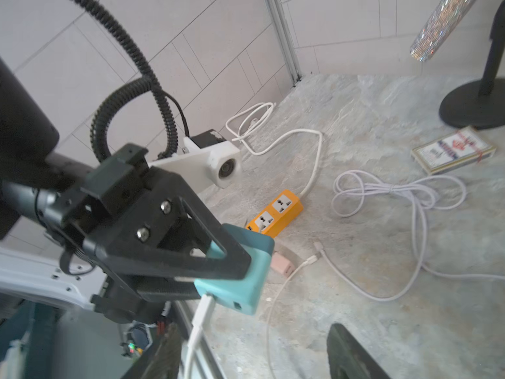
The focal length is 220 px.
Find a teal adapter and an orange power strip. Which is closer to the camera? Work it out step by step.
Teal adapter: pixel (238, 294), depth ~ 12.4 cm
Orange power strip: pixel (286, 207), depth ~ 44.6 cm
Compare the depths: 12.4 < 44.6
Answer: teal adapter
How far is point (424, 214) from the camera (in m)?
0.337
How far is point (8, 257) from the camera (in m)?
0.339
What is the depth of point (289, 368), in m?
0.321
